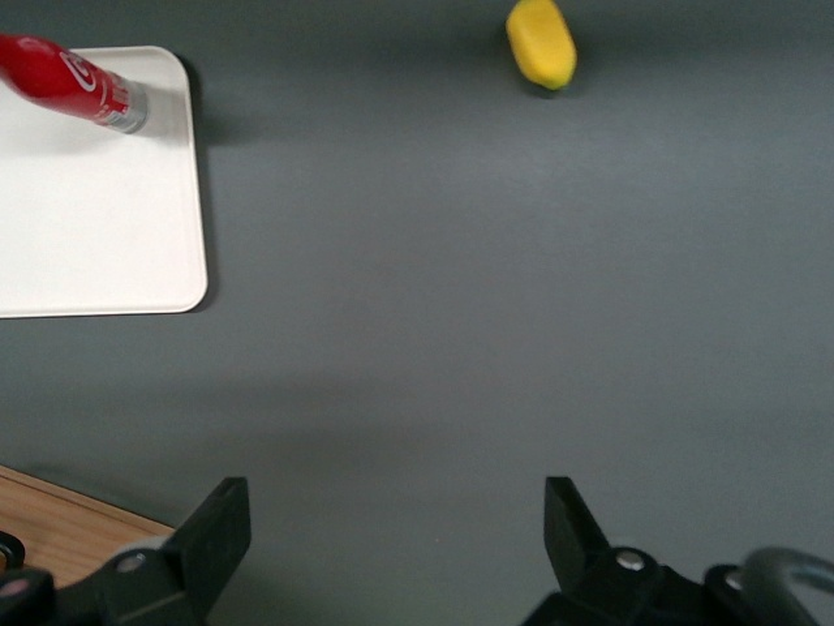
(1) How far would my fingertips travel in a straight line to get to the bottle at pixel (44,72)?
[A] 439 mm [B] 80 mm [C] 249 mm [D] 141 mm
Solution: [A]
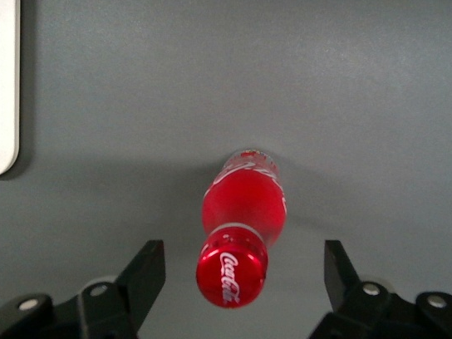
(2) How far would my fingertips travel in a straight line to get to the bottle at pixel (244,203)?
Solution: 24 mm
